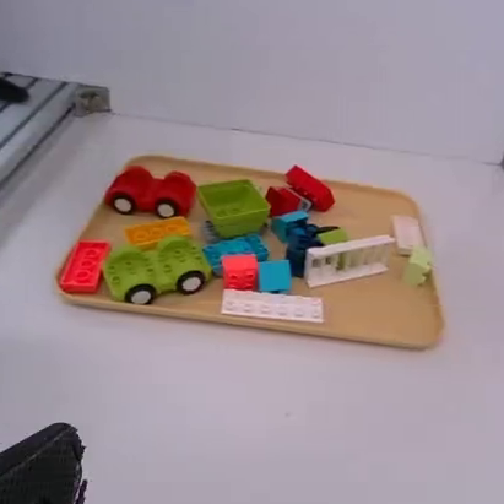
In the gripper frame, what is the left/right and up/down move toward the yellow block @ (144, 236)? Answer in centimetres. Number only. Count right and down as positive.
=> (-17.2, 10.8)
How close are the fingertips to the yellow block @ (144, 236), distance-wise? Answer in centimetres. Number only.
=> 43.6
